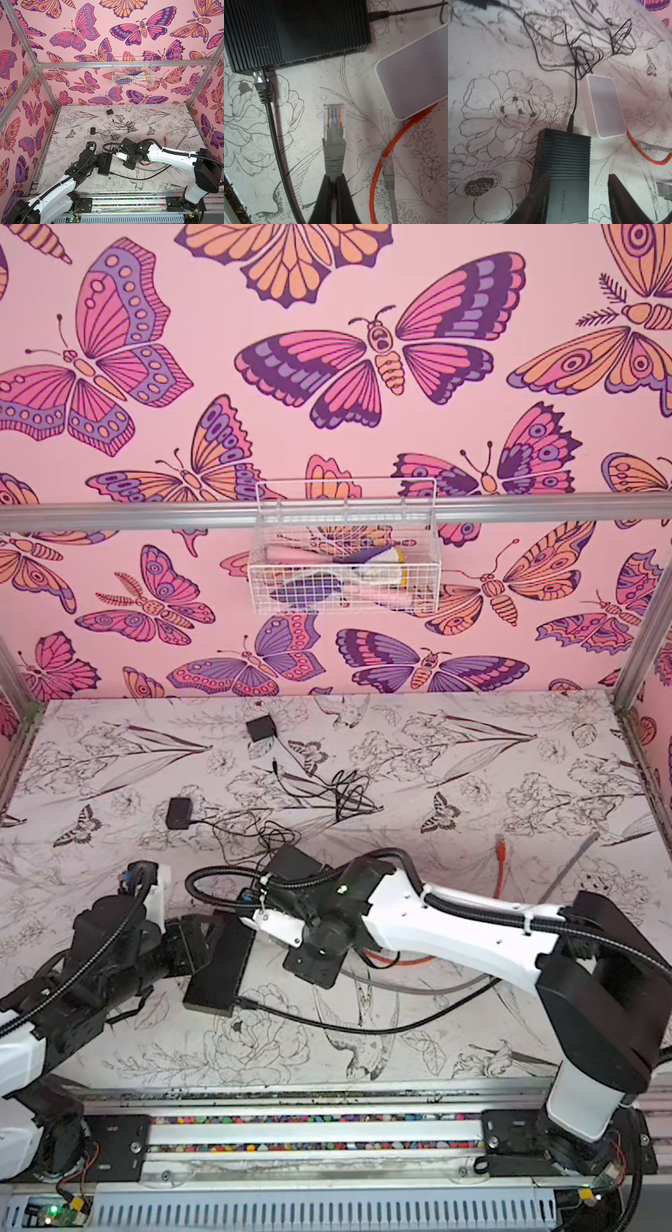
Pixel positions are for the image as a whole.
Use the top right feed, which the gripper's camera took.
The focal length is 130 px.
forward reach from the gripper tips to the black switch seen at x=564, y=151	0.051 m
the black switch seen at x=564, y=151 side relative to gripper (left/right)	Left
